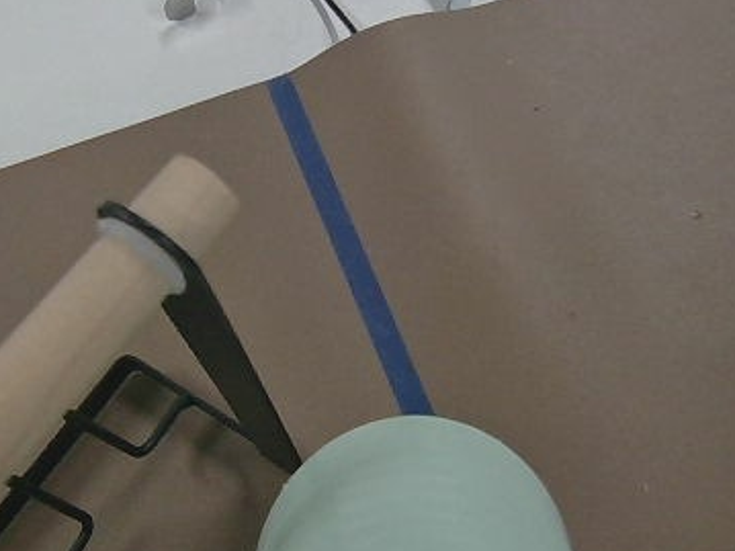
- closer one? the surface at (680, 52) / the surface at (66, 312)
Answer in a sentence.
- The surface at (66, 312) is closer.
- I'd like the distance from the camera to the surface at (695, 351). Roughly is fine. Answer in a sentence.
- The camera is 321 millimeters from the surface at (695, 351).
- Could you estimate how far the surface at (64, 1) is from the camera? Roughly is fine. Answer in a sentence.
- It's about 523 millimeters away.
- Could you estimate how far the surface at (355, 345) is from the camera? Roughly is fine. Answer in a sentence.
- I'd estimate 326 millimeters.
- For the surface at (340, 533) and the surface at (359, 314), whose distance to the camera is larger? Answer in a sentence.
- The more distant is the surface at (359, 314).
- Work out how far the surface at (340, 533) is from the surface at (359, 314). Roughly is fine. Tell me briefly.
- About 186 millimeters apart.
